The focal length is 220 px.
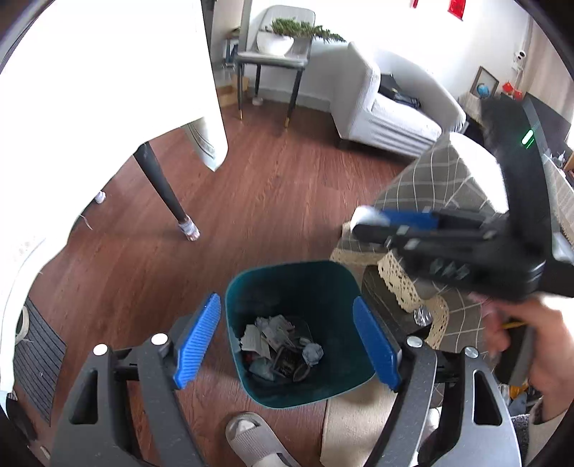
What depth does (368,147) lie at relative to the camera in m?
1.244

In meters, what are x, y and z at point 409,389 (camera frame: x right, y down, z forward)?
(0.039, 0.048, 0.049)

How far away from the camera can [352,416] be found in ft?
1.407

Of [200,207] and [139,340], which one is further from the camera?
[200,207]

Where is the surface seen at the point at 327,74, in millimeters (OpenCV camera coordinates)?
(300, -1173, 1239)

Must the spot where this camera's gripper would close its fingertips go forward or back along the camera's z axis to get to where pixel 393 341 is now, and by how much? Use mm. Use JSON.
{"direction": "back", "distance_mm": 55}

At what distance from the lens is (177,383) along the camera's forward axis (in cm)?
6.1

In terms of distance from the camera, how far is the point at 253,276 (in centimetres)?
35.8

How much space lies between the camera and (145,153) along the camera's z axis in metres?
0.372

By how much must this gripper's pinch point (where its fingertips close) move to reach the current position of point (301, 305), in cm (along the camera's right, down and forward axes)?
(4.2, 13.4, 40.7)

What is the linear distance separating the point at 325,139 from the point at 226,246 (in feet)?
2.987

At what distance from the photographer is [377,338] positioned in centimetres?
8.4

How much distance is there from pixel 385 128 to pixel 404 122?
0.361 ft

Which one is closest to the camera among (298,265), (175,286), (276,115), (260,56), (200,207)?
(298,265)

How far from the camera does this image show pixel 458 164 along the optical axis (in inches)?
9.14

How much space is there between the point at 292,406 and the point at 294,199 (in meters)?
0.733

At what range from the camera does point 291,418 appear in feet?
1.384

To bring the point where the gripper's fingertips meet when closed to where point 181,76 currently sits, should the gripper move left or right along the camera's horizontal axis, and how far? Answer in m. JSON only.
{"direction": "left", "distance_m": 0.159}

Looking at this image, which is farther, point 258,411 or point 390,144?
point 390,144

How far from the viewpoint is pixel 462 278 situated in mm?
81

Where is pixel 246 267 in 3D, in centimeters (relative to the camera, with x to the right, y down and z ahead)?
(-11.7, 8.8, 66.0)

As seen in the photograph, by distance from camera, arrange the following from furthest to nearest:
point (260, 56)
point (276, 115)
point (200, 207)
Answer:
point (276, 115)
point (260, 56)
point (200, 207)

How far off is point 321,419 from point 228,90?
1.874 metres

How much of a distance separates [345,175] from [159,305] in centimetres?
94.9

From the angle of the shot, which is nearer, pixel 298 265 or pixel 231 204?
pixel 298 265

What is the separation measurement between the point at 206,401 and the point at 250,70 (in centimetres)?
188.1

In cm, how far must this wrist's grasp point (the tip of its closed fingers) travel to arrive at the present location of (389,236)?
8.0
